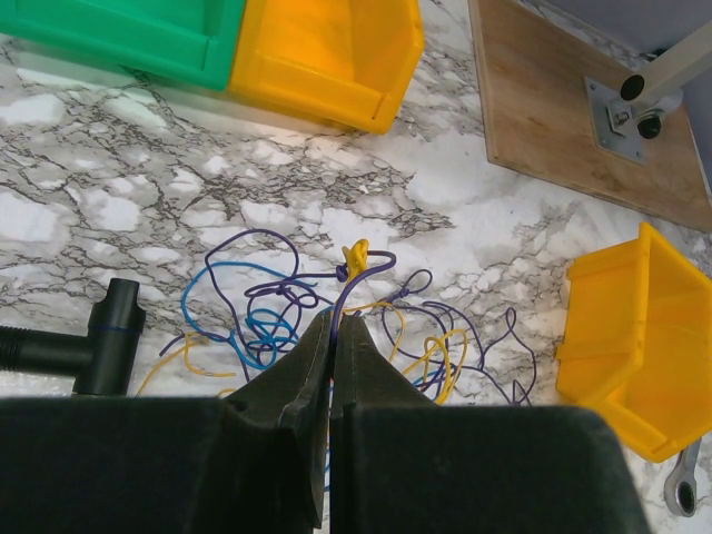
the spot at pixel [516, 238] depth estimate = 41.7 cm.
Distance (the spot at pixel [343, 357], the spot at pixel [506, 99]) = 42.5 cm.
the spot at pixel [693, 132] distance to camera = 71.8 cm.
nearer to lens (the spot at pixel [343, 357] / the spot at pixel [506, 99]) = The spot at pixel [343, 357].
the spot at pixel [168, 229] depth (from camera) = 26.1 cm.
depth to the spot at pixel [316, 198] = 31.7 cm.
